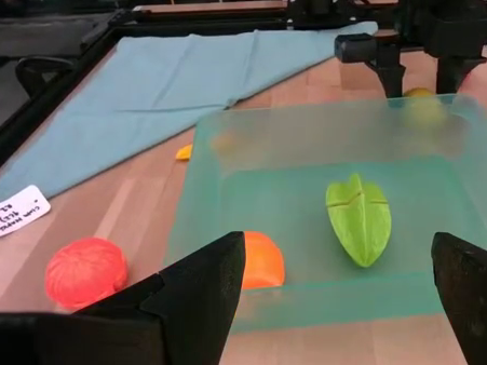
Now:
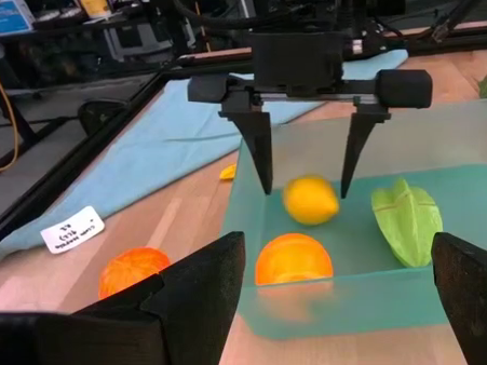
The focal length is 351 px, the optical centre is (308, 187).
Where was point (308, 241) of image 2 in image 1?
[261, 238]
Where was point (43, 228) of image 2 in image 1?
out of view
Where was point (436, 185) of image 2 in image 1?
[392, 176]
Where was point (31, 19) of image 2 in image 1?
out of view
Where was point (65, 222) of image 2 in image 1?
[5, 202]
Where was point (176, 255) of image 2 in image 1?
[129, 243]
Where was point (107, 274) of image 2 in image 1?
[54, 267]
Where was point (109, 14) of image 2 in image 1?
out of view
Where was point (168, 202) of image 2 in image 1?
[121, 182]
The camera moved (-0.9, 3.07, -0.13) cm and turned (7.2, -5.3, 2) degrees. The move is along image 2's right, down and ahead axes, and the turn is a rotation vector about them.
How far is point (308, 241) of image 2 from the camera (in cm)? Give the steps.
Same point in image 1: (261, 238)
Lens distortion: small
Without the rotation = (261, 238) rotated by (-7.2, 5.3, -2) degrees = (296, 285)
Disparity in y = 285 − 241 = 44 px
Pixels from centre = 285 − 187 = 98 px
Depth = (focal length × move down − pixels from centre × move ahead) ÷ disparity = (351 × 3.07 − 98 × (-0.13)) ÷ 44 = (1077.57 − (-12.74)) ÷ 44 = 1090.31 ÷ 44 = 24.8 cm
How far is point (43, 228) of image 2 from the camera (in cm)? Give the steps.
Same point in image 1: out of view, so can't triangulate
Depth ≈ 33.8 cm
